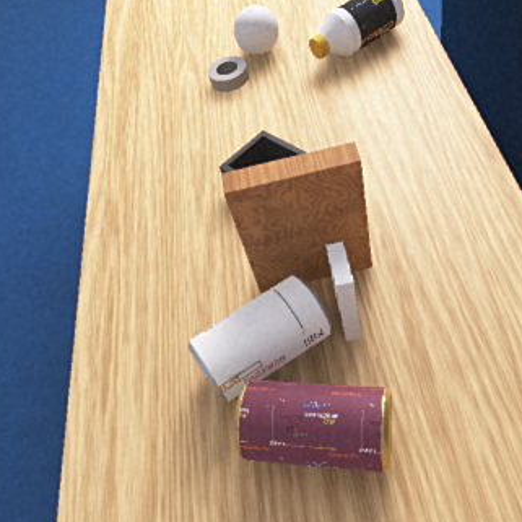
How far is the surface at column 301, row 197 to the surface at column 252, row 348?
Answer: around 13.9 cm
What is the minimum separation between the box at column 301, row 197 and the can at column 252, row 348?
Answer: around 2.1 cm
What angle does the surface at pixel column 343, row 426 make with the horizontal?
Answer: around 22 degrees
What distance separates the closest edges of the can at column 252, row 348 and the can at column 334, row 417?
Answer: around 0.5 cm
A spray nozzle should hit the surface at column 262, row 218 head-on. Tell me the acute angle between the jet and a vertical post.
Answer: around 90 degrees
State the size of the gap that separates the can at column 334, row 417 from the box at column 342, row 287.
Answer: around 6.5 cm
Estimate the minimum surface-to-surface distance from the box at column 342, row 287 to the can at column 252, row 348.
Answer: around 1.0 cm
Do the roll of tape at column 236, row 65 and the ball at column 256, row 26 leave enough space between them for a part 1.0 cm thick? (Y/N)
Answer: Y
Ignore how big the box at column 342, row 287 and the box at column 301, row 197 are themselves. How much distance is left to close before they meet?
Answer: around 3.2 cm
